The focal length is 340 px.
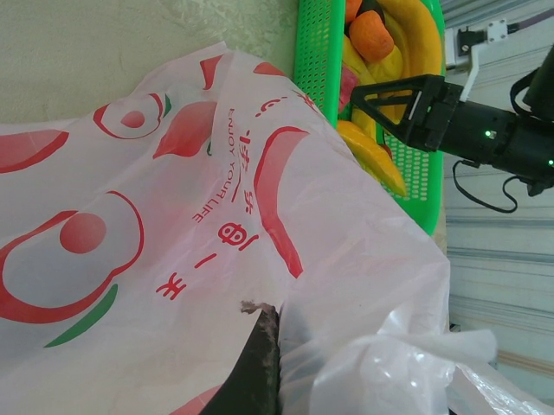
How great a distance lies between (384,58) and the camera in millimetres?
454

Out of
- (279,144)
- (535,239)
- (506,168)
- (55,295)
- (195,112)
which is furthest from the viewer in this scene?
(535,239)

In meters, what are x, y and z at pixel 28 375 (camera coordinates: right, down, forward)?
(-0.173, 0.121, 0.236)

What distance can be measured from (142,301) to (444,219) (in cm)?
68.8

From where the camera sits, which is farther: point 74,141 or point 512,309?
point 512,309

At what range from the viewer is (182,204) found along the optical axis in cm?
29.2

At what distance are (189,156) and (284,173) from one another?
16.4 centimetres

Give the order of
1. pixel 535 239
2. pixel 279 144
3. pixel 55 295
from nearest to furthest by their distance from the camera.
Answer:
1. pixel 279 144
2. pixel 55 295
3. pixel 535 239

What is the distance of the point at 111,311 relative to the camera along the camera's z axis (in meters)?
0.27

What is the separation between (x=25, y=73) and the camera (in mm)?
246

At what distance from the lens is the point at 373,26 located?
41.1 centimetres

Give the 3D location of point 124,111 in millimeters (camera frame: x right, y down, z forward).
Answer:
(-126, -79, 282)

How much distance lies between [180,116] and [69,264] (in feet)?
0.49

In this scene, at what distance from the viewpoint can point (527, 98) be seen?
315 millimetres

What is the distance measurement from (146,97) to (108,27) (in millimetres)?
65

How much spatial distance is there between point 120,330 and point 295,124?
0.21 meters

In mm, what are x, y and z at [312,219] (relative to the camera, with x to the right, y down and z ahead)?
(15, 6, 135)

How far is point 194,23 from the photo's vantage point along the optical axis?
33.9 cm

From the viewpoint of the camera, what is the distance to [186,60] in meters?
0.32

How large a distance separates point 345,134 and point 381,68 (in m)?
0.12

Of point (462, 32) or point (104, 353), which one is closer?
point (104, 353)

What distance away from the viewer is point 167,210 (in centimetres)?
29.1
